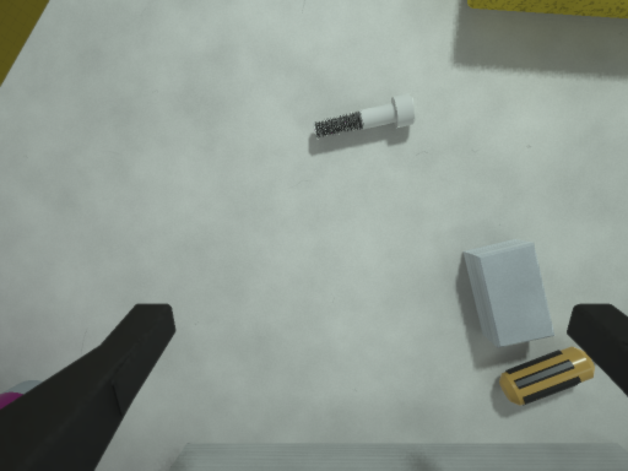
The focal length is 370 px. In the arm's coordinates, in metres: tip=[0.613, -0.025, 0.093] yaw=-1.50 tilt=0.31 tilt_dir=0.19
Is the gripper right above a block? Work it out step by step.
Block: at (509, 292)
Going straight down, the gripper lands at: (353, 259)
Error right in the image ≈ 0.074 m
Error up in the image ≈ -0.012 m
Image right, in the arm's axes = (cos(yaw), sin(yaw)) = (cos(-1.50), sin(-1.50)) = (0.071, -0.997)
Image up, in the arm's axes = (-sin(yaw), cos(yaw)) = (0.997, 0.071)
Move = error right * image right + error up * image up = 0.074 * (0.071, -0.997) + (-0.012) * (0.997, 0.071) = (-0.007, -0.075) m
Goal = tip + move = (0.613, -0.025) + (-0.007, -0.075) = (0.606, -0.100) m
Distance to move = sqrt((-0.007)^2 + (-0.075)^2) = 0.075 m
Lined up (within 0.02 m)? 0.075 >= 0.02, so no
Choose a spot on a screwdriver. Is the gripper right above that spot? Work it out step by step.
Screwdriver: at (546, 375)
Going straight down, the gripper lands at: (353, 259)
Error right in the image ≈ 0.095 m
Error up in the image ≈ -0.056 m
Image right, in the arm's axes = (cos(yaw), sin(yaw)) = (cos(-1.50), sin(-1.50)) = (0.071, -0.997)
Image up, in the arm's axes = (-sin(yaw), cos(yaw)) = (0.997, 0.071)
Move = error right * image right + error up * image up = 0.095 * (0.071, -0.997) + (-0.056) * (0.997, 0.071) = (-0.049, -0.099) m
Goal = tip + move = (0.613, -0.025) + (-0.049, -0.099) = (0.564, -0.124) m
Distance to move = sqrt((-0.049)^2 + (-0.099)^2) = 0.110 m
Lined up (within 0.02 m)? 0.110 >= 0.02, so no
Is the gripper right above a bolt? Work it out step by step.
Bolt: at (371, 117)
Going straight down, the gripper lands at: (353, 259)
Error right in the image ≈ 0.008 m
Error up in the image ≈ 0.074 m
Image right, in the arm's axes = (cos(yaw), sin(yaw)) = (cos(-1.50), sin(-1.50)) = (0.071, -0.997)
Image up, in the arm's axes = (-sin(yaw), cos(yaw)) = (0.997, 0.071)
Move = error right * image right + error up * image up = 0.008 * (0.071, -0.997) + 0.074 * (0.997, 0.071) = (0.074, -0.003) m
Goal = tip + move = (0.613, -0.025) + (0.074, -0.003) = (0.687, -0.028) m
Distance to move = sqrt(0.074^2 + (-0.003)^2) = 0.074 m
Lined up (within 0.02 m)? 0.074 >= 0.02, so no
